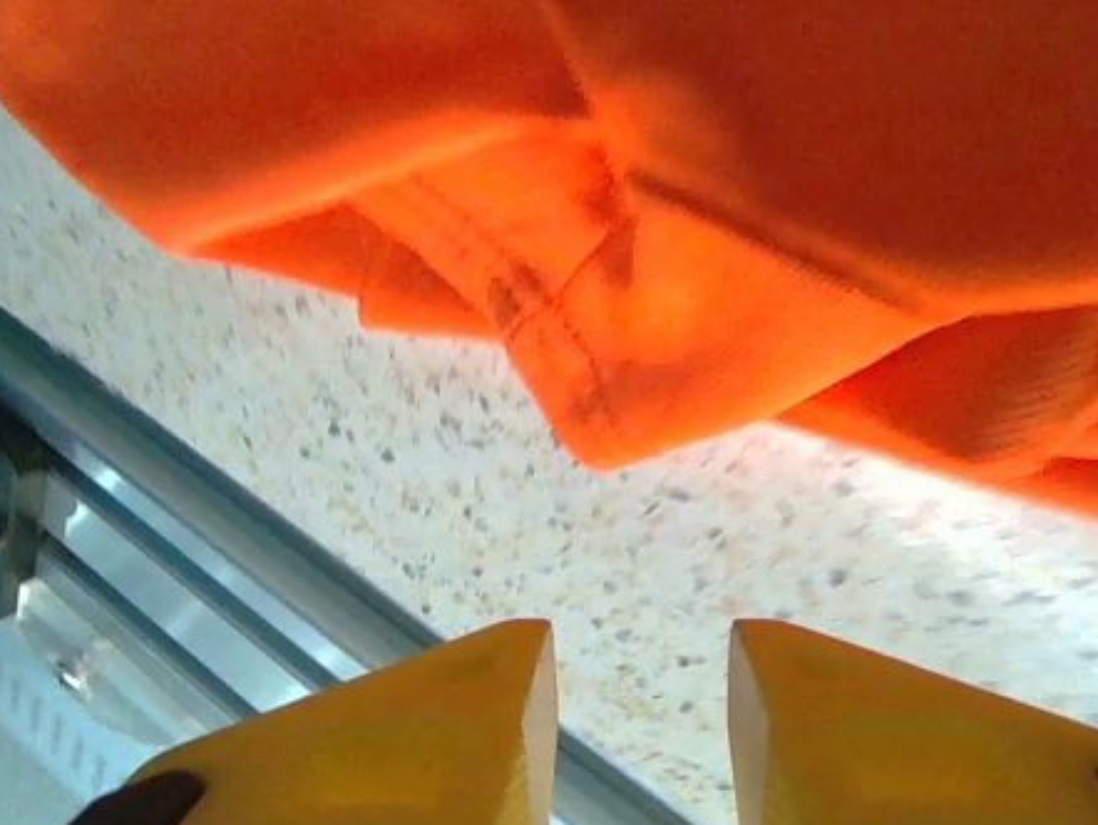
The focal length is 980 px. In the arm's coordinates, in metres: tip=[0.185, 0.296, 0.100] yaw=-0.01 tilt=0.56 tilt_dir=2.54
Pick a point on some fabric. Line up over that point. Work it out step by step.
Fabric: pixel (912, 80)
Spot straight below the gripper: (848, 456)
Error right in the image ≈ 0.009 m
Error up in the image ≈ 0.058 m
Image right, in the arm's axes = (cos(yaw), sin(yaw)) = (cos(-0.01), sin(-0.01)) = (1.000, -0.010)
Image up, in the arm's axes = (-sin(yaw), cos(yaw)) = (0.010, 1.000)
Move = error right × image right + error up × image up = 0.009 × (1.000, -0.010) + 0.058 × (0.010, 1.000) = (0.010, 0.058) m
Goal = tip + move = (0.185, 0.296) + (0.010, 0.058) = (0.195, 0.354) m
Length of the move = √(0.010² + 0.058²) = 0.059 m
Lined up to begin with (within 0.02 m)? 0.059 ≥ 0.02, so no
